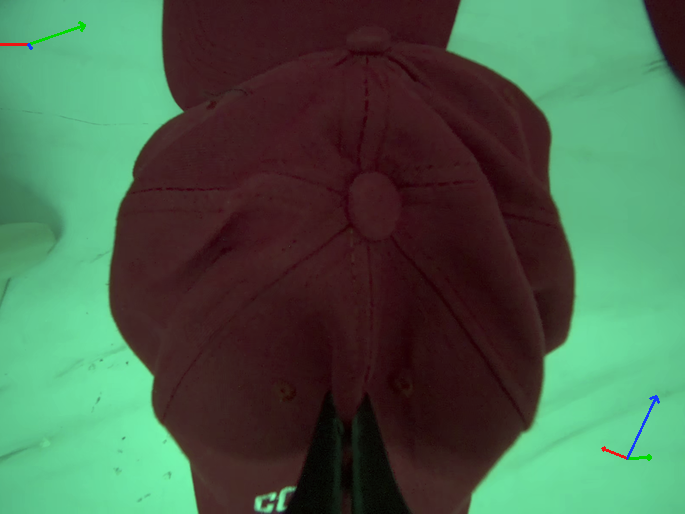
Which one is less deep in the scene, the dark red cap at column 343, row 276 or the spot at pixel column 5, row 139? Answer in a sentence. Measured from the camera, the closer of the dark red cap at column 343, row 276 and the spot at pixel column 5, row 139 is the dark red cap at column 343, row 276.
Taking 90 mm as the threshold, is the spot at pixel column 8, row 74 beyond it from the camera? Yep.
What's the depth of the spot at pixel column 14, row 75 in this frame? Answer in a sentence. In this image, the depth of the spot at pixel column 14, row 75 is roughly 159 mm.
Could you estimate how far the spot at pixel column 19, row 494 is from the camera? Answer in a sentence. Along the camera's viewing axis, the spot at pixel column 19, row 494 is 174 mm out.
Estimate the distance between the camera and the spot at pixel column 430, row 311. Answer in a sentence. Looking through the camera, the spot at pixel column 430, row 311 is about 92 mm away.
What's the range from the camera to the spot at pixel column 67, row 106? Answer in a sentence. Looking through the camera, the spot at pixel column 67, row 106 is about 160 mm away.
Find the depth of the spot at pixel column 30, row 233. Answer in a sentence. The spot at pixel column 30, row 233 appears at a camera distance of 150 mm.
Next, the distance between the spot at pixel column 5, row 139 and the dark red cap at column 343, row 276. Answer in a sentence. The estimated distance from the dark red cap at column 343, row 276 to the spot at pixel column 5, row 139 is 215 mm.
